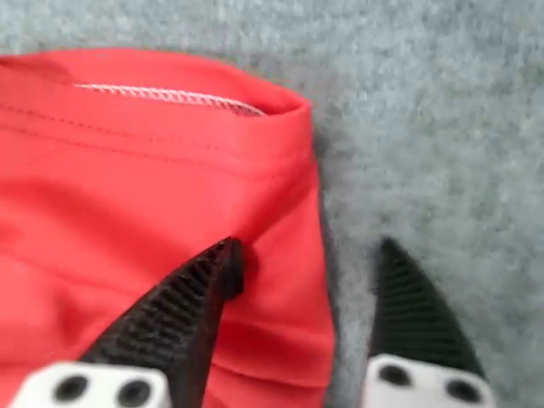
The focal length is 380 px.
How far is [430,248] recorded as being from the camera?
0.122 metres

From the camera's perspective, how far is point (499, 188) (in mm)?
118

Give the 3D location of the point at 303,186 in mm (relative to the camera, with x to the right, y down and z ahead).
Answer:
(11, -3, 113)

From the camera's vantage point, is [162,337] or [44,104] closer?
[162,337]

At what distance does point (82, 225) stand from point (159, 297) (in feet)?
0.150

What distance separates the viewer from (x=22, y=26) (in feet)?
0.408

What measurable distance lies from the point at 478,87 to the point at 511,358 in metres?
0.087

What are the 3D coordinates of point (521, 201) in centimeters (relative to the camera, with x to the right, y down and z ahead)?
(7.7, 0.1, 11.8)

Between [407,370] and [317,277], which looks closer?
[407,370]

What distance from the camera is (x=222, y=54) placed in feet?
0.386

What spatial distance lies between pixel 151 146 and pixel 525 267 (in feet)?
0.398

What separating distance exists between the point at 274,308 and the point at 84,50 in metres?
0.098

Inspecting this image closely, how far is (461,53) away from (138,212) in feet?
0.354

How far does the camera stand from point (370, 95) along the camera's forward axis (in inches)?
4.58

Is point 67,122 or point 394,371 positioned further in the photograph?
point 67,122

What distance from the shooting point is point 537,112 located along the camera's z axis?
0.374ft

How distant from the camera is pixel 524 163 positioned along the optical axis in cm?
11.6

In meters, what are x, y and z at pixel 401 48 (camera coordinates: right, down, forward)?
(0.039, -0.044, 0.114)

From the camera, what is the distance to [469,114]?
115 millimetres

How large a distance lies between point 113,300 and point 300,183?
74 millimetres

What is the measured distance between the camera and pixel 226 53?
0.117 m
